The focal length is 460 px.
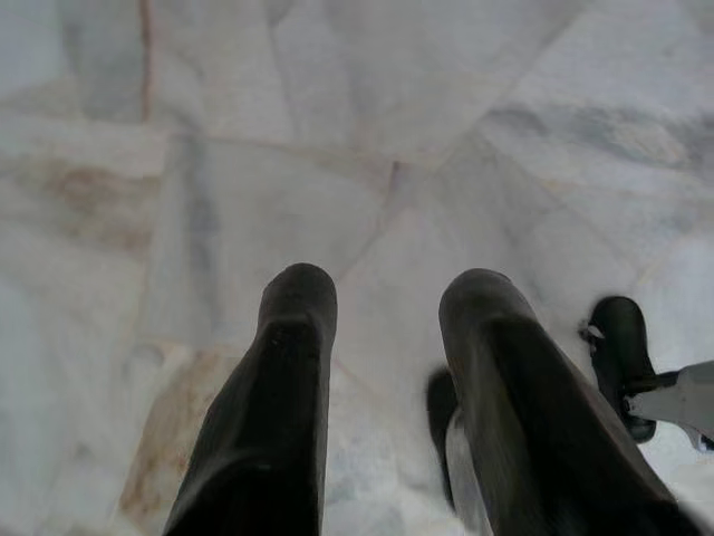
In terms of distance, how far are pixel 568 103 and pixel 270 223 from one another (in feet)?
1.45

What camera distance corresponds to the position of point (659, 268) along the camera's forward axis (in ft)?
1.98

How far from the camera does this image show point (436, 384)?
611mm

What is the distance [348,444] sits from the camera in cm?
61.4

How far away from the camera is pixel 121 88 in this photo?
654mm

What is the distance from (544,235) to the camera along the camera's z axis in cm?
61.0

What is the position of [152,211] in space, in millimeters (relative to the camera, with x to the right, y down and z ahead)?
(-301, -84, 638)

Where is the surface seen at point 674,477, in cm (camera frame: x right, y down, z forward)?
(41.2, 27.3, 59.6)

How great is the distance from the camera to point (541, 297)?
1.995ft

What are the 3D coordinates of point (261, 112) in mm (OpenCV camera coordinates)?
(-144, -224, 634)

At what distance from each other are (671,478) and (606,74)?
54.9 centimetres

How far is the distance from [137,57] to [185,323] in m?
0.40

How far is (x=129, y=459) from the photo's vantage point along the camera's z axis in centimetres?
62.7

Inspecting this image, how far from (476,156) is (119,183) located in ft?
1.67

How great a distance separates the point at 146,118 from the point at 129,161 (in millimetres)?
66

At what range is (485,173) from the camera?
0.62 meters

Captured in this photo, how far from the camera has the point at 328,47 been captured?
0.63 m

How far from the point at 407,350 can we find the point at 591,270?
0.27m
